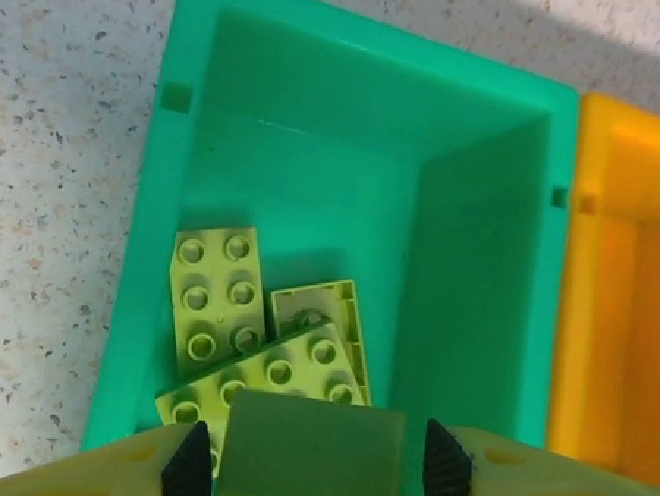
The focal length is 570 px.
Query: Quick one: the spot at x=267, y=413 or the green bin located at x=348, y=25, which is farther out from the camera? Reply in plain English.
Result: It would be the green bin located at x=348, y=25.
Query: How far is the spot at x=257, y=57 from where the picture was taken? Reply in plain English.
Result: The depth is 6.4 in.
Query: Report the depth value at the spot at x=184, y=379. Reply in plain English.
Result: About 7.6 in from the camera.
Query: How far is the spot at x=524, y=8 from where the picture was taken? Reply in plain English.
Result: Somewhere near 10.6 in.
